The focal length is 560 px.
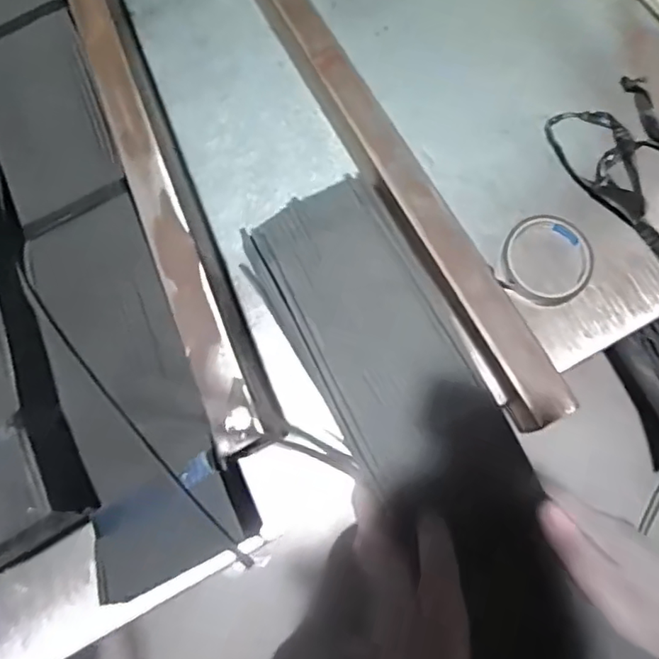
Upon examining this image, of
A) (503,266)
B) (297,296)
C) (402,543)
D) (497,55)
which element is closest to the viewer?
(402,543)

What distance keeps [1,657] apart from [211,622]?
96.4 cm

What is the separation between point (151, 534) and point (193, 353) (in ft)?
0.454

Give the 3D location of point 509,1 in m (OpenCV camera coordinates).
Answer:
(0.227, -0.416, 0.619)

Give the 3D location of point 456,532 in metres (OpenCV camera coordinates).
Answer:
(0.089, 0.132, 0.408)

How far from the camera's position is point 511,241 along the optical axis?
1.792 feet

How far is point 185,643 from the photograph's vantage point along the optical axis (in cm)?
142.7

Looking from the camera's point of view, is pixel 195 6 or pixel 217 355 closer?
pixel 217 355

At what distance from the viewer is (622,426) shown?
1.264 meters

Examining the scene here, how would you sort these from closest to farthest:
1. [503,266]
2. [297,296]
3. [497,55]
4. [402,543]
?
[402,543] < [297,296] < [503,266] < [497,55]

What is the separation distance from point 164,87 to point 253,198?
0.194 meters

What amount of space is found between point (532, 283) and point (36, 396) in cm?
45.3

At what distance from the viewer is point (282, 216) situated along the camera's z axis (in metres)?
0.521

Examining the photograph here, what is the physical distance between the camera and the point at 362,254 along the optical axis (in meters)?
0.492

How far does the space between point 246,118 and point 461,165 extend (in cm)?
25.7

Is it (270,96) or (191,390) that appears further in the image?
(270,96)

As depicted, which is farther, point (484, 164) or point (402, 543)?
point (484, 164)

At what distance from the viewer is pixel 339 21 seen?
0.613 metres

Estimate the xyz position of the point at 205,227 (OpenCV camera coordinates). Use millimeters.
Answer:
(-127, -111, 584)

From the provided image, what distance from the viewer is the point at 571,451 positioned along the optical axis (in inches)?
49.33

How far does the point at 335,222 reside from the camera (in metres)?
0.506

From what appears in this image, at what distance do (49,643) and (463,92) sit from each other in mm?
663

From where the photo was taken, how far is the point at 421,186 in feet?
1.635
